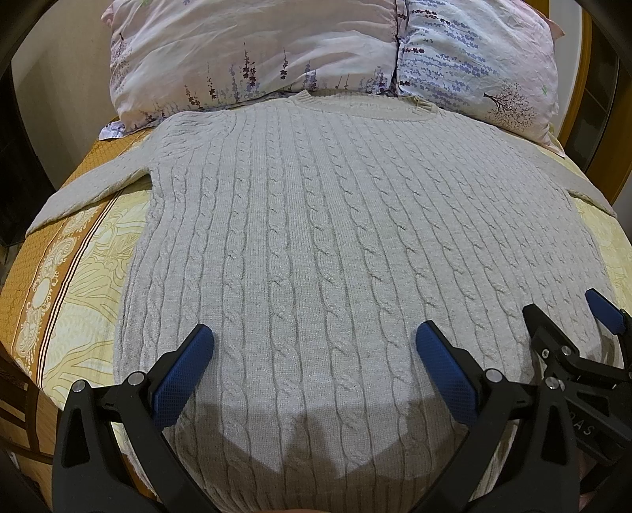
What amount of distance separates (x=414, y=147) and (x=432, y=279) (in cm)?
16.5

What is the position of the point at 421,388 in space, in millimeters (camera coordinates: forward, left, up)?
(94, -50, -62)

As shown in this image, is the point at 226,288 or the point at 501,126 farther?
the point at 501,126

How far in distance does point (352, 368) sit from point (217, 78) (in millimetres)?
410

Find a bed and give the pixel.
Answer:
(79, 276)

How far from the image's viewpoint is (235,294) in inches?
4.91

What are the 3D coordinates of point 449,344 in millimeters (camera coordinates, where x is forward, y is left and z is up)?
(84, -55, -36)

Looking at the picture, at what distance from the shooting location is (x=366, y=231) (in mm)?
152

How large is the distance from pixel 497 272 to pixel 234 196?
19.6cm

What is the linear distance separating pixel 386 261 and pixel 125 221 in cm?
22.2

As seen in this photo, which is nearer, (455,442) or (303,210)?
(455,442)

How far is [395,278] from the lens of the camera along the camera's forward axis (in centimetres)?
13.0

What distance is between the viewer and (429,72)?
27.5 centimetres

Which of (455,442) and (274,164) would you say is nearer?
(455,442)

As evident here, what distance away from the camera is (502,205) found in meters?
0.17

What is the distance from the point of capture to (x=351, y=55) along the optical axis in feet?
0.91

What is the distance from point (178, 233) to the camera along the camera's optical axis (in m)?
0.15

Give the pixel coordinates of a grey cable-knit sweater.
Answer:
(316,237)

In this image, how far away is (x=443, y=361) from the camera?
0.08 meters
